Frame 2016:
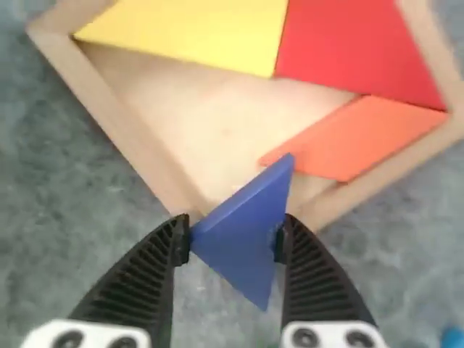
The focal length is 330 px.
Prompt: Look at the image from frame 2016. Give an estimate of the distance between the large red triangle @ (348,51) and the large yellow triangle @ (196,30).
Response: 0.05 m

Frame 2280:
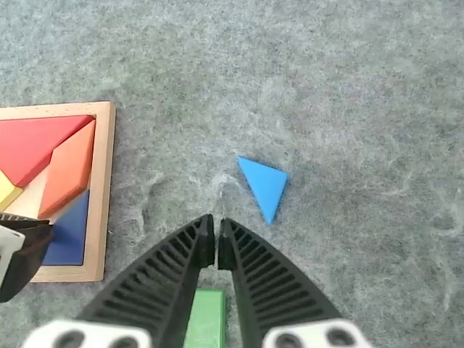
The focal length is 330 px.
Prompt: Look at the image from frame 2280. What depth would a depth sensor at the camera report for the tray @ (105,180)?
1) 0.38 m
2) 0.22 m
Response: 2

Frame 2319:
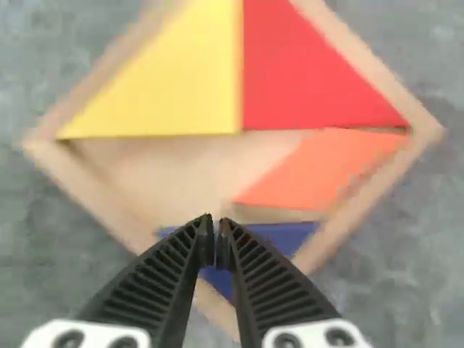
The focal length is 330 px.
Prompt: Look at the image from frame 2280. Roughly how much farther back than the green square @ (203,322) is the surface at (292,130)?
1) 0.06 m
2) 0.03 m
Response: 2

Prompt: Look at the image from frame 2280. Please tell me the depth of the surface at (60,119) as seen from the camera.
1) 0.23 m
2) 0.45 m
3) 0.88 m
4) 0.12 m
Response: 1

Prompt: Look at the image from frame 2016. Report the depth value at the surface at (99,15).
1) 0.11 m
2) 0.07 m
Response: 1

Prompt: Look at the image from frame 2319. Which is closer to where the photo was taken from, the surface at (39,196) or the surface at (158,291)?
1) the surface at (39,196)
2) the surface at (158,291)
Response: 2

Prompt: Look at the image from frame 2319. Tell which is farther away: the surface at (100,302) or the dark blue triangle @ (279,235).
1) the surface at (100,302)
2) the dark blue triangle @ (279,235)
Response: 2

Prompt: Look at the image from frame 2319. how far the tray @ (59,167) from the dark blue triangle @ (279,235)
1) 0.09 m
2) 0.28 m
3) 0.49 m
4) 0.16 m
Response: 1

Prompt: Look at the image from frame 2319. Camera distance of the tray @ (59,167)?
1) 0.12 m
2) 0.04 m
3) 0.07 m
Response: 1

